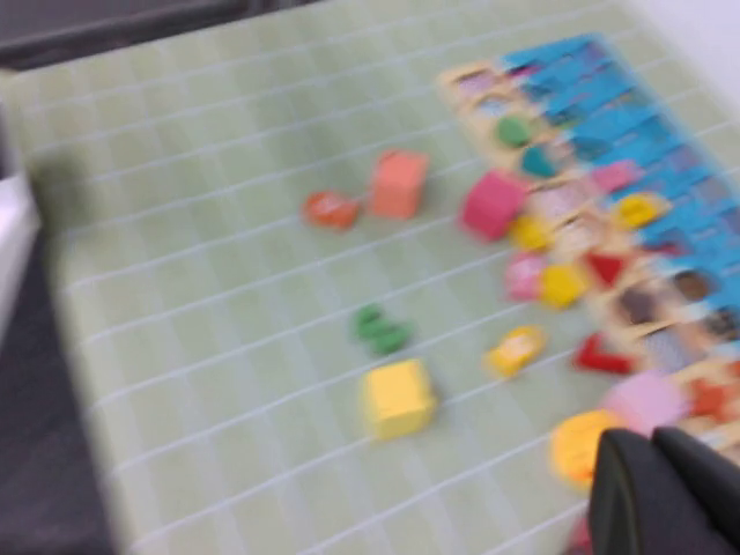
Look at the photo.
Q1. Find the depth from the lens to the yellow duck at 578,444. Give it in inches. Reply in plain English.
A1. I'd say 17.6 inches.

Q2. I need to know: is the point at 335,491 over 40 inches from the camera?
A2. no

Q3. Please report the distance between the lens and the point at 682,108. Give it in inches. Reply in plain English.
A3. 25.9 inches, roughly.

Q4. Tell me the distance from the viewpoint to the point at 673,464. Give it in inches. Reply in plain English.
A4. I'd estimate 3.9 inches.

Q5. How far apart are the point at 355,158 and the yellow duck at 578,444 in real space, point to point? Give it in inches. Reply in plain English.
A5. That's roughly 11.3 inches.

